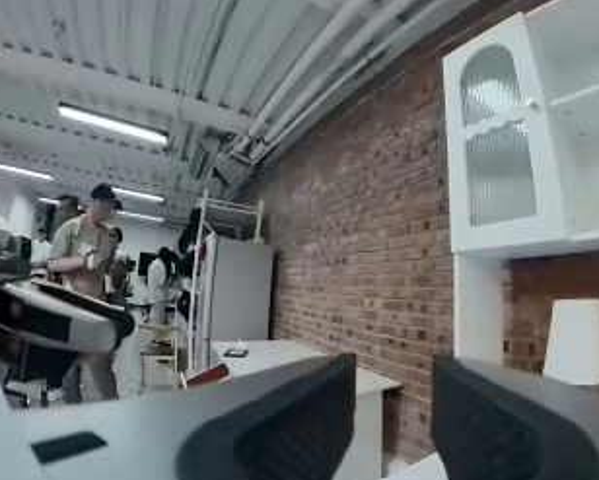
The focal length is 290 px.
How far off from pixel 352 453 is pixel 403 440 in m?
0.25

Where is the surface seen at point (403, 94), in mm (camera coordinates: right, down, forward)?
(555, -833, 1469)

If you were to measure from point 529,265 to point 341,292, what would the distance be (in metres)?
1.17

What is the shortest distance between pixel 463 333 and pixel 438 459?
0.32 meters

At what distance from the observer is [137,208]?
19.834ft

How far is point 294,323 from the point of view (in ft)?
7.76

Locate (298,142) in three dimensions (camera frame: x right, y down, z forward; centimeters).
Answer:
(-3.6, -95.9, 287.6)

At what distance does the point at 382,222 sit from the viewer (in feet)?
4.94

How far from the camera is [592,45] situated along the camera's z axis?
1.558ft

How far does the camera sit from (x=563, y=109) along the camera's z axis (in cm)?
45.6

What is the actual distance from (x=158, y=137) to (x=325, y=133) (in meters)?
2.12

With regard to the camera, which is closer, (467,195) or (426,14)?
(467,195)

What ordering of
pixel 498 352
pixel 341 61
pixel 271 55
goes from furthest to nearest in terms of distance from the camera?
pixel 271 55
pixel 341 61
pixel 498 352

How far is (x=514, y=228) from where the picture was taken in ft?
1.73

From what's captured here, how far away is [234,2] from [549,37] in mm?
2084

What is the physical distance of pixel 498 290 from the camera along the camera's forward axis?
0.77 m

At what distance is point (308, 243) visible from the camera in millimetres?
2313

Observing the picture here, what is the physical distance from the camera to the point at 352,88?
2.02 meters

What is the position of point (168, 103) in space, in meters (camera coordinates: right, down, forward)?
(-1.537, -1.465, 3.161)

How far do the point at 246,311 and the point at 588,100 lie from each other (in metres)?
2.68

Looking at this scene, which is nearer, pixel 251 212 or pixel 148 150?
pixel 251 212

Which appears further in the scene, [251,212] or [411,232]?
[251,212]

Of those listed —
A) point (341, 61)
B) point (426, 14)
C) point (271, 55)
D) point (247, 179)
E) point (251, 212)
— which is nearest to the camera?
point (426, 14)
